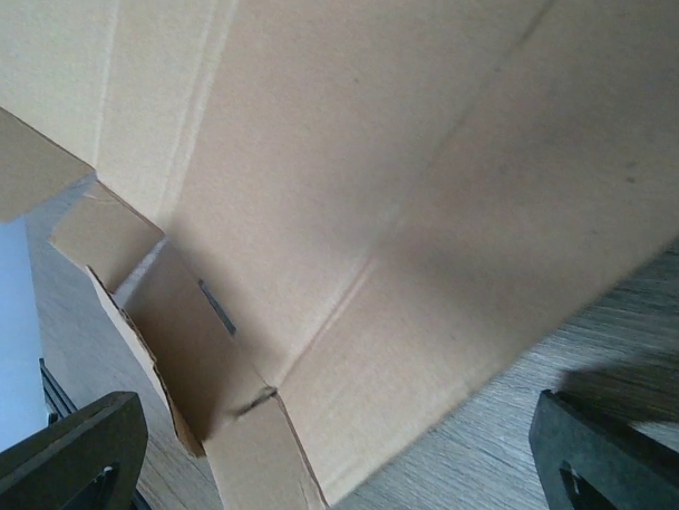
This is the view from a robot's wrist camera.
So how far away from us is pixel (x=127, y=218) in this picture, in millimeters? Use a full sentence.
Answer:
The z-distance from the camera to pixel (x=127, y=218) is 213 mm.
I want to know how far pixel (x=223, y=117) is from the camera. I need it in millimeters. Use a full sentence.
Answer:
Along the camera's viewing axis, pixel (x=223, y=117) is 155 mm out.
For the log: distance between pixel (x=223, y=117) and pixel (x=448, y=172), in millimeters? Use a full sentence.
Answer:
Pixel (x=223, y=117) and pixel (x=448, y=172) sit about 90 mm from each other.
